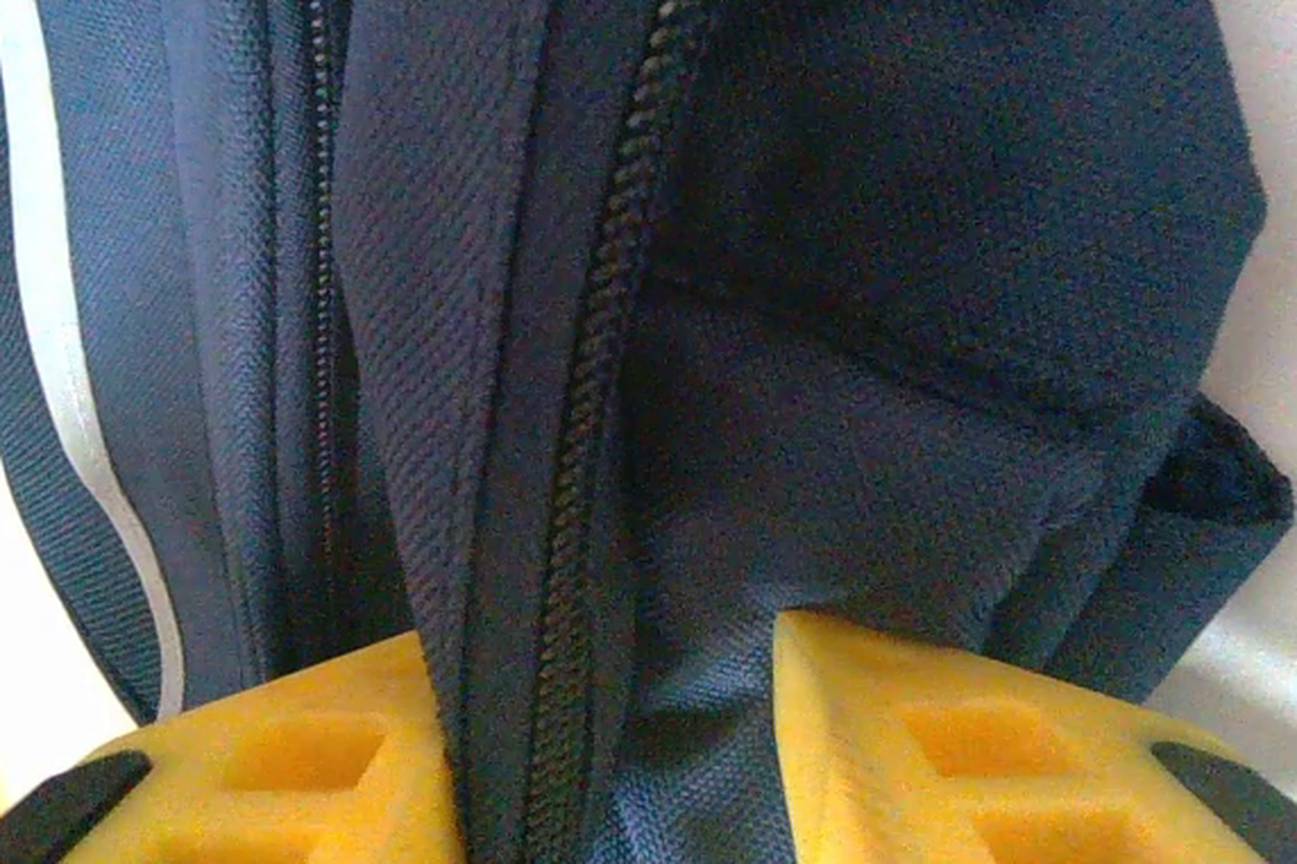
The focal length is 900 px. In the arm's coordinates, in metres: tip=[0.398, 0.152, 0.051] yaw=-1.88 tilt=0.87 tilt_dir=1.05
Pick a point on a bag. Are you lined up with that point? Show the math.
Bag: at (849, 184)
Where the gripper would land if lowered straight down: (640, 659)
Error right in the image: about 0.013 m
Error up in the image: about 0.049 m
Image right, in the arm's axes = (cos(yaw), sin(yaw)) = (cos(-1.88), sin(-1.88)) = (-0.304, -0.953)
Image up, in the arm's axes = (-sin(yaw), cos(yaw)) = (0.953, -0.304)
Move = error right * image right + error up * image up = 0.013 * (-0.304, -0.953) + 0.049 * (0.953, -0.304) = (0.043, -0.027) m
Target = tip + move = (0.398, 0.152) + (0.043, -0.027) = (0.441, 0.125) m
Length of the move = sqrt(0.043^2 + (-0.027)^2) = 0.051 m
Lined up (within 0.02 m)? 0.051 >= 0.02, so no
